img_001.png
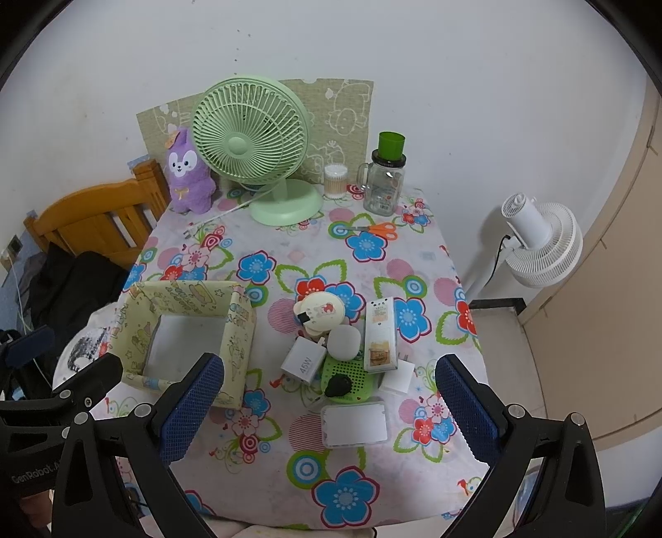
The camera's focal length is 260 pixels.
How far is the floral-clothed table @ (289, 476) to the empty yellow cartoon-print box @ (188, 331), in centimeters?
27.6 centimeters
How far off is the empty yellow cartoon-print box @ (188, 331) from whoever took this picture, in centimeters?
37.5 centimeters
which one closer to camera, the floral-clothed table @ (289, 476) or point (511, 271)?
the floral-clothed table @ (289, 476)
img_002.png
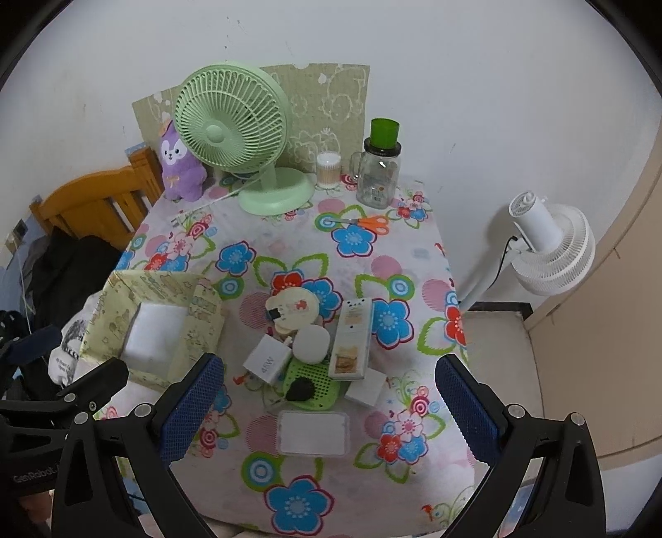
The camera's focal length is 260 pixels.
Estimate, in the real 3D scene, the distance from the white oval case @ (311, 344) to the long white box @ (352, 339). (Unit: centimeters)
5.4 centimeters
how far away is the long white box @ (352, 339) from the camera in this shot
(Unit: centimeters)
32.0 centimeters
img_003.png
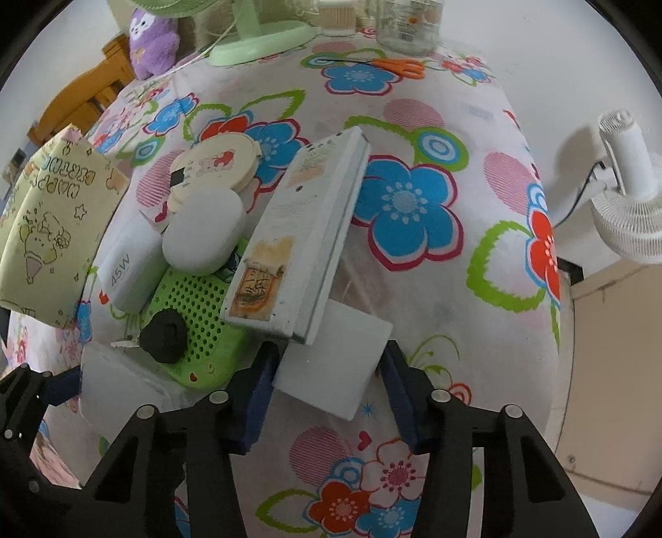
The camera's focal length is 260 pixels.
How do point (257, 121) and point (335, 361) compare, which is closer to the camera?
point (335, 361)
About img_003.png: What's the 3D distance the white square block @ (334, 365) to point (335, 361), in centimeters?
0.2 centimeters
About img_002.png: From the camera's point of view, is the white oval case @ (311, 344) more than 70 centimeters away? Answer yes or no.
no
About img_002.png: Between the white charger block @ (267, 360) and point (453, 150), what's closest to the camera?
the white charger block @ (267, 360)
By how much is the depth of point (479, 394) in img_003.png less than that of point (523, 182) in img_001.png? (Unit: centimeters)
49.1 centimeters
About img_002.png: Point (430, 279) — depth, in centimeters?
41.8 centimeters
